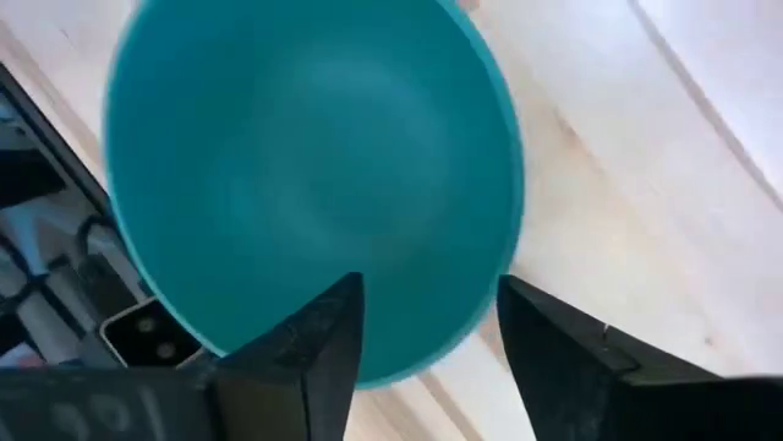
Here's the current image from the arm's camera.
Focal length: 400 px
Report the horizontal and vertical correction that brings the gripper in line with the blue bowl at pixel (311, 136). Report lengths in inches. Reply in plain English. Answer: Lining up the fingers on the blue bowl at pixel (311, 136) means moving them 1.8in to the left and 1.2in up.
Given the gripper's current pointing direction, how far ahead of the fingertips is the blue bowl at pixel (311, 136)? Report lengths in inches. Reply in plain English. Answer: To be level with the blue bowl at pixel (311, 136), the gripper must still advance 3.0in.
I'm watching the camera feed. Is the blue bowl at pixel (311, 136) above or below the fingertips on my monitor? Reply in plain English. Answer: The blue bowl at pixel (311, 136) appears above the fingertips in the photo.
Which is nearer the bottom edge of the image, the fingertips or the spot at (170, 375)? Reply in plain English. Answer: The spot at (170, 375) is closer to the bottom edge than the fingertips.
